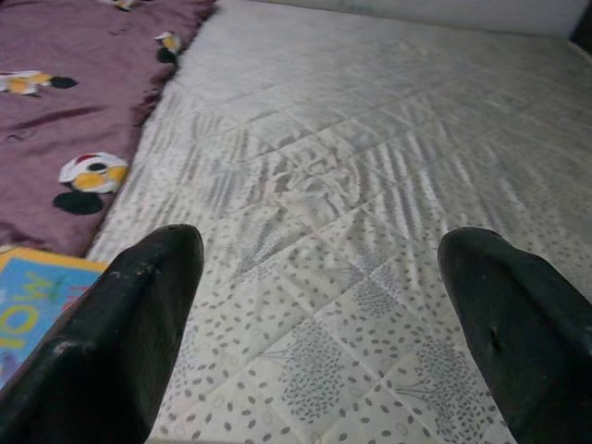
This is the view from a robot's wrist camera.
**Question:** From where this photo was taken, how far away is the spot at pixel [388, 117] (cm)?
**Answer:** 78.3

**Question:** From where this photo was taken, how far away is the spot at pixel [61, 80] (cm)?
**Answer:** 71.8

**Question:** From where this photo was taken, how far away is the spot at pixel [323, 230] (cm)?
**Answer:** 52.9

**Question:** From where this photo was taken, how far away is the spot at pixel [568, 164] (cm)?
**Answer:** 73.1

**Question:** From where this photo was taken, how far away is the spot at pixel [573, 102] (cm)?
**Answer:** 94.6

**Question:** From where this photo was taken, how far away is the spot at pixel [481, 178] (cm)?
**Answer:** 66.0

